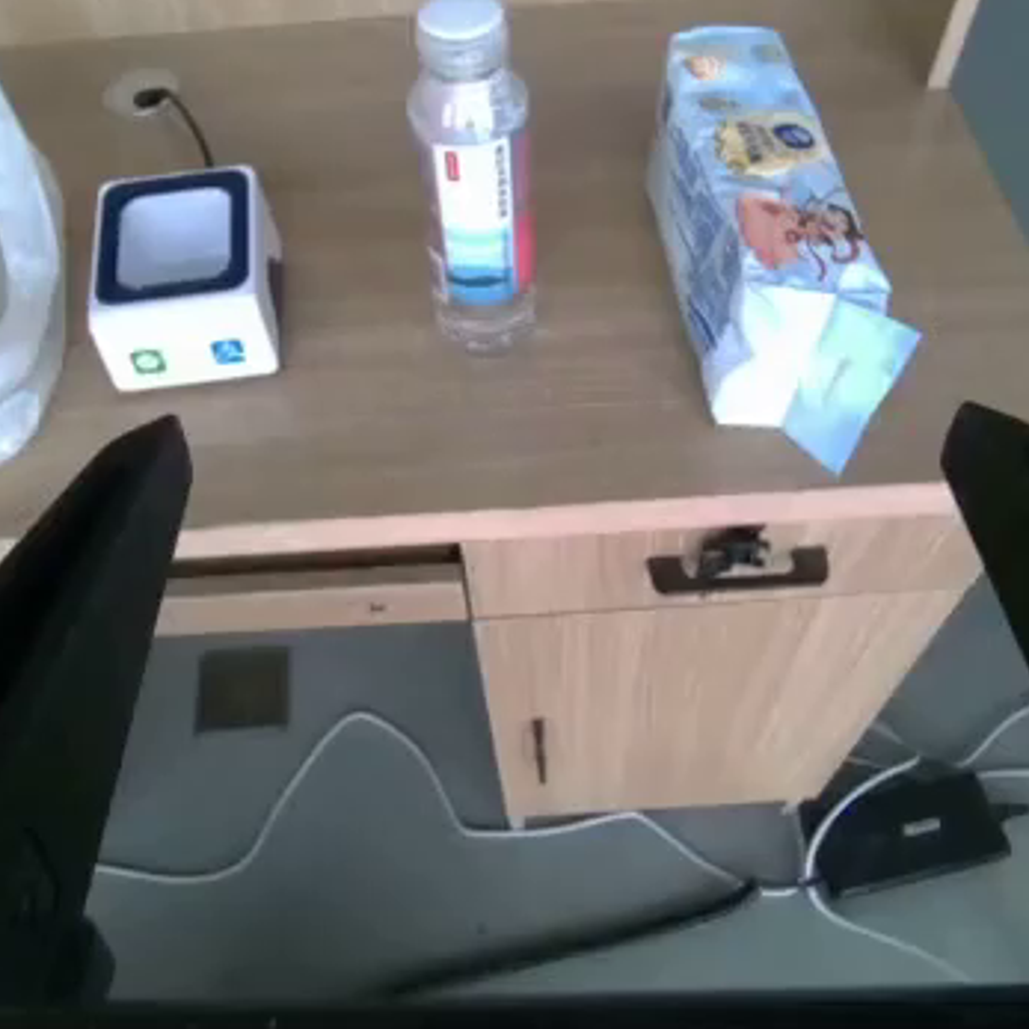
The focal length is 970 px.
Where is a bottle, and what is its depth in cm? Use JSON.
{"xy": [467, 93], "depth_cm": 42.3}
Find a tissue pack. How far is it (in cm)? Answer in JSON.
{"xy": [781, 286], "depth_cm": 44.2}
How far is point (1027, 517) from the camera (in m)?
0.101
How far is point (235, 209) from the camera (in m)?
0.547
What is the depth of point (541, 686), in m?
0.759
